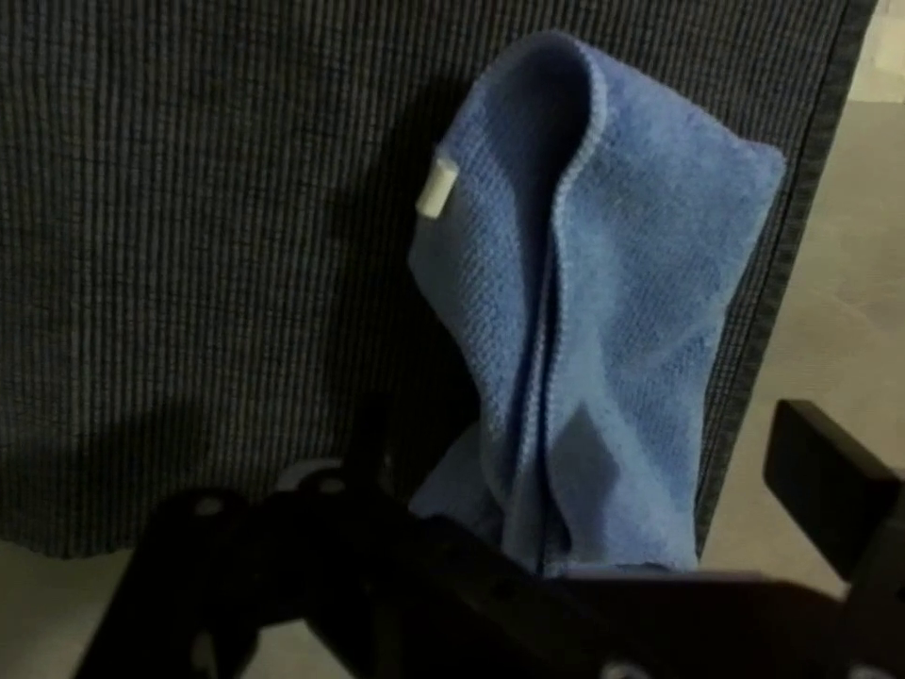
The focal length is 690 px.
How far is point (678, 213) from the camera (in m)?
0.17
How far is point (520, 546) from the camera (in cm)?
17.3
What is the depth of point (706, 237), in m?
0.18
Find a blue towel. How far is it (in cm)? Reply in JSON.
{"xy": [578, 257], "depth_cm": 16.4}
